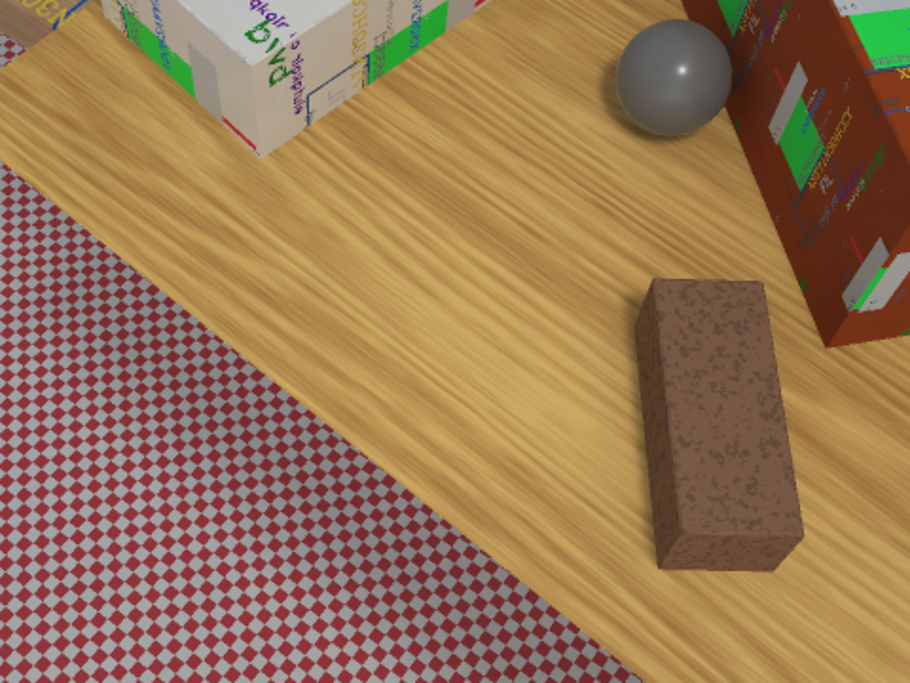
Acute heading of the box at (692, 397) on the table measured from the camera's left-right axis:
89 degrees
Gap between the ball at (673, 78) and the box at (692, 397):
7.5 cm
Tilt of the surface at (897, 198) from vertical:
0 degrees
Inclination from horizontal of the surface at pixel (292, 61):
90 degrees
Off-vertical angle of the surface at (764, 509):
90 degrees
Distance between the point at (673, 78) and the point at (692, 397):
12.6 cm
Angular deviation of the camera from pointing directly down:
30 degrees
